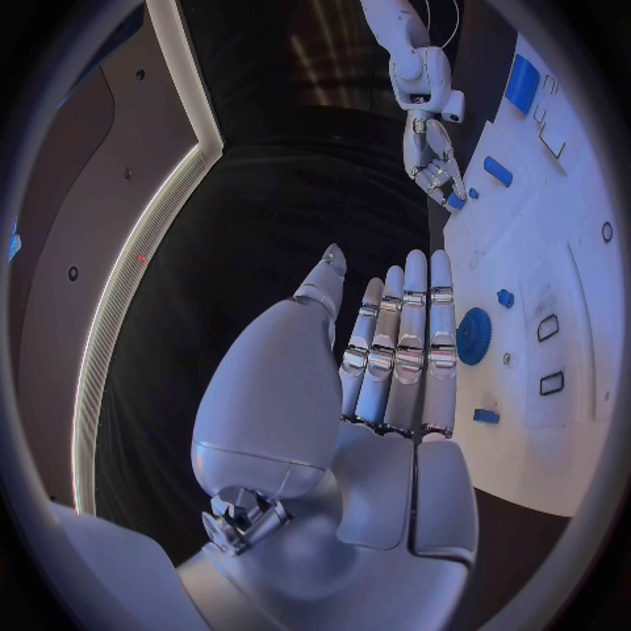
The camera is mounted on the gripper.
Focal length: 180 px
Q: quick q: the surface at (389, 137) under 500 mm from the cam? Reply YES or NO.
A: NO
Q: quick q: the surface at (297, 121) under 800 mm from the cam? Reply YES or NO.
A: NO
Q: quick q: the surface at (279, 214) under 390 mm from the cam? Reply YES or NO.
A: NO
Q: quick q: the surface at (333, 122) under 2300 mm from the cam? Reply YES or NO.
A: YES
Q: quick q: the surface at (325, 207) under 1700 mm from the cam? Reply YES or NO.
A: YES
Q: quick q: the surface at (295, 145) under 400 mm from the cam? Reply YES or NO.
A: NO
